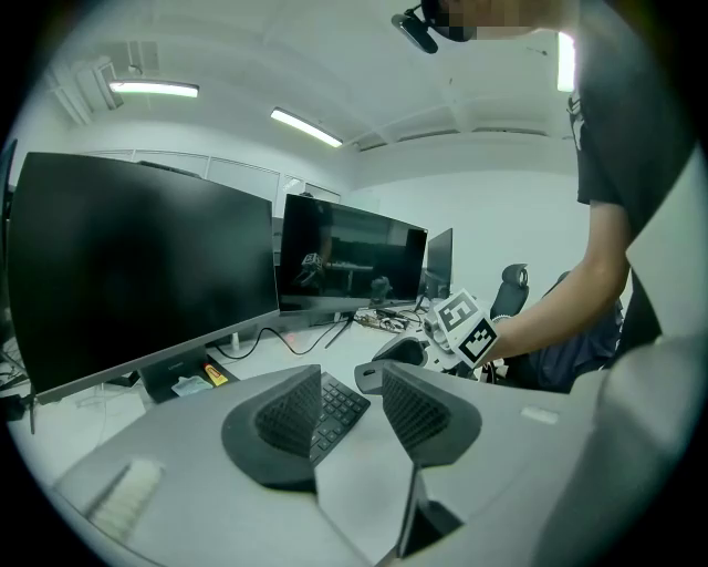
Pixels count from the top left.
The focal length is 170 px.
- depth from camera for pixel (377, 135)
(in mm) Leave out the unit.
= 2869
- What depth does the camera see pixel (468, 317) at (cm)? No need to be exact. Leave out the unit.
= 19
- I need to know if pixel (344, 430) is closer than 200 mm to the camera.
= No.
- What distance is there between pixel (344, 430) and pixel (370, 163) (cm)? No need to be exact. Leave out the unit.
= 421
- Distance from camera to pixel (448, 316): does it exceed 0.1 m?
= Yes.
